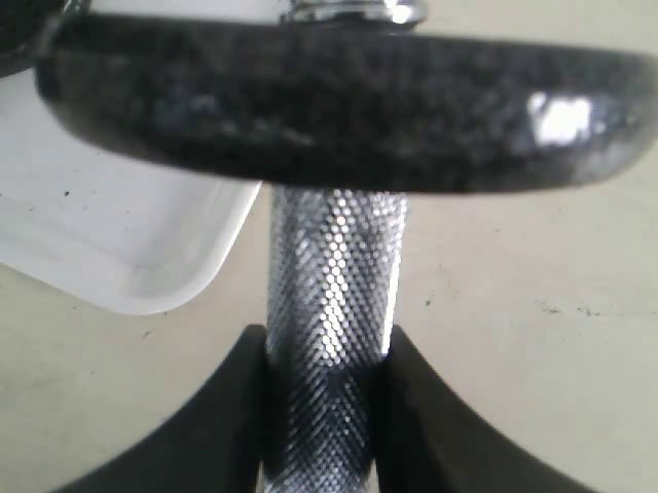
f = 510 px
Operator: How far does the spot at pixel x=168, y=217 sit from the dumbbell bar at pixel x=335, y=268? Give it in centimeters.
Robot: 12.5 centimeters.
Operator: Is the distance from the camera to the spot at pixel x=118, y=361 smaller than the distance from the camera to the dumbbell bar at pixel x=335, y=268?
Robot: No.
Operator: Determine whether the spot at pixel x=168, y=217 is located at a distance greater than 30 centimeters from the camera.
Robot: No.
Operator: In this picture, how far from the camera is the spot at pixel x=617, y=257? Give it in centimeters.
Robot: 20.6 centimeters.
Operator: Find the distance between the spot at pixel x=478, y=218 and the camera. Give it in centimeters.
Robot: 20.4 centimeters.
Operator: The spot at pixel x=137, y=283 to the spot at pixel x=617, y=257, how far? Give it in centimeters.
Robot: 18.9 centimeters.
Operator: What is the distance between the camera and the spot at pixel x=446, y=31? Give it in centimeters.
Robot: 20.9 centimeters.
